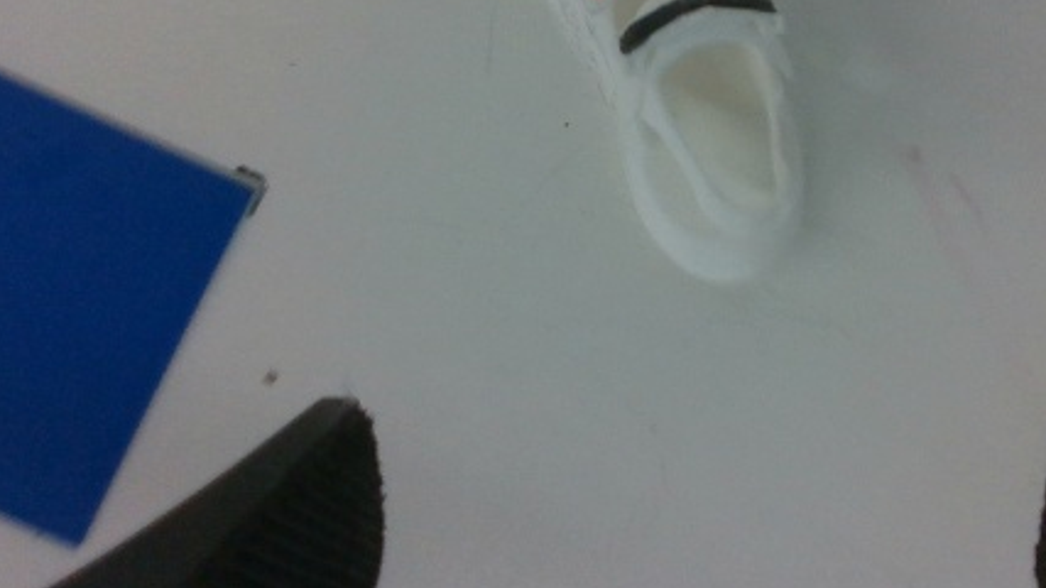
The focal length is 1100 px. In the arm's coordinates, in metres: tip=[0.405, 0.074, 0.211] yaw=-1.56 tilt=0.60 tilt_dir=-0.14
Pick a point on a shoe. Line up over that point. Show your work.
Shoe: pixel (677, 33)
Where the gripper would land: (609, 469)
Gap right in the picture ~ 0.013 m
Gap up in the picture ~ 0.108 m
Picture right, in the arm's axes = (cos(yaw), sin(yaw)) = (cos(-1.56), sin(-1.56)) = (0.011, -1.000)
Picture up, in the arm's axes = (-sin(yaw), cos(yaw)) = (1.000, 0.011)
Move = gap right * picture right + gap up * picture up = 0.013 * (0.011, -1.000) + 0.108 * (1.000, 0.011) = (0.108, -0.012) m
Goal = tip + move = (0.405, 0.074) + (0.108, -0.012) = (0.513, 0.062) m
Distance to move = sqrt(0.108**2 + (-0.012)**2) = 0.109 m
Lined up before moving (within 0.02 m)? 0.109 >= 0.02, so no
